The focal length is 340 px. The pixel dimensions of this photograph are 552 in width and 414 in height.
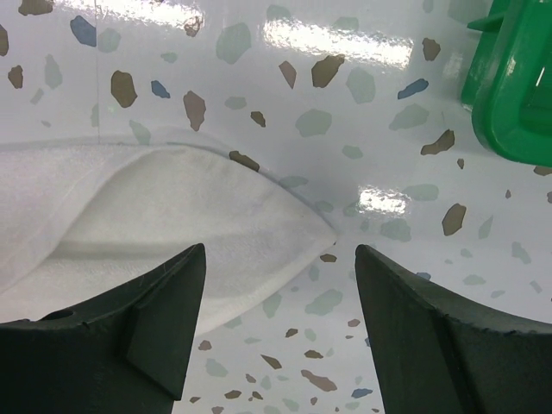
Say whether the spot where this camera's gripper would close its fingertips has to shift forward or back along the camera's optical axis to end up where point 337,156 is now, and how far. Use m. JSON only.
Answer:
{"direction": "forward", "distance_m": 0.042}

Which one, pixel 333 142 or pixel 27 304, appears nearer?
pixel 333 142

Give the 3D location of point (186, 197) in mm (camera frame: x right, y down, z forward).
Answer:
(-58, -9, 206)

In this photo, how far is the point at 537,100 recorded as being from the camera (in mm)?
172

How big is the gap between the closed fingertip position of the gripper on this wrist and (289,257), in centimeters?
6.8

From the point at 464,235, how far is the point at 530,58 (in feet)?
0.38

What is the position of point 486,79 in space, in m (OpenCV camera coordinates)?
(0.075, -0.049, 0.123)

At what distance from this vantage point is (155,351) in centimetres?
9.1

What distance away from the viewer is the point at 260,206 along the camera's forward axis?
20.4 centimetres

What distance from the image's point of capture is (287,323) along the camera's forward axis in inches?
9.29

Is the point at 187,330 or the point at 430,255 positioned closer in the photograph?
the point at 187,330

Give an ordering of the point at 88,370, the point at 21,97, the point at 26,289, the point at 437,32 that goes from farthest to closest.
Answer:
the point at 26,289
the point at 21,97
the point at 437,32
the point at 88,370

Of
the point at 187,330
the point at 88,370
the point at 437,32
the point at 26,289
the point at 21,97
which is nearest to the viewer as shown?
the point at 88,370

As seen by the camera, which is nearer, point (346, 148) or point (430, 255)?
point (346, 148)

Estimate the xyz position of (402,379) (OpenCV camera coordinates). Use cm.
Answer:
(3.3, 4.6, 9.2)

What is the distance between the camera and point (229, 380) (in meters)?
0.26

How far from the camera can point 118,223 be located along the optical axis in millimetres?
215

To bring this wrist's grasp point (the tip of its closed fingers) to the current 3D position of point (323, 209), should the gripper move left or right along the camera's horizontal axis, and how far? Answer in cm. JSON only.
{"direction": "right", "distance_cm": 2.5}

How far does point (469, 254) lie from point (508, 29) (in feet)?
0.44

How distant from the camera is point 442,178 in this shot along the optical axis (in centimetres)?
19.2

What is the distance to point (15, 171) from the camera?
199mm

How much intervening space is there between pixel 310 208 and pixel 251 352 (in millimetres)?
120

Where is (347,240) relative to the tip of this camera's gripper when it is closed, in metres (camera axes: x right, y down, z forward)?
(0.041, -0.001, 0.061)

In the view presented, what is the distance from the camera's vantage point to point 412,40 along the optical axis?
6.60 inches

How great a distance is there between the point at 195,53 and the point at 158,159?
63 millimetres

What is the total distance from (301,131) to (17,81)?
16.1cm

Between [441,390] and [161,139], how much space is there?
0.18m
